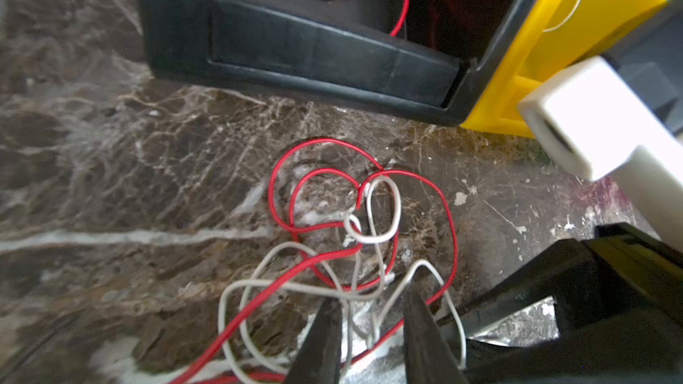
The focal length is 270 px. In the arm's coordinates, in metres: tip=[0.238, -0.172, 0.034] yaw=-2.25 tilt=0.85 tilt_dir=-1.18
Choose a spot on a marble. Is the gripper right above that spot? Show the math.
Marble: at (131, 162)
Spot straight below the gripper: (342, 292)
Offset right in the picture: about -0.080 m
Offset up in the picture: about 0.046 m
Picture right, in the arm's axes = (cos(yaw), sin(yaw)) = (cos(-2.25), sin(-2.25)) = (-0.628, -0.778)
Picture up, in the arm's axes = (-sin(yaw), cos(yaw)) = (0.778, -0.628)
Move = offset right * picture right + offset up * picture up = -0.080 * (-0.628, -0.778) + 0.046 * (0.778, -0.628) = (0.086, 0.033) m
Target = tip + move = (0.238, -0.172) + (0.086, 0.033) = (0.324, -0.139) m
Distance to move = sqrt(0.086^2 + 0.033^2) = 0.092 m
Lined up (within 0.02 m)? 0.092 >= 0.02, so no
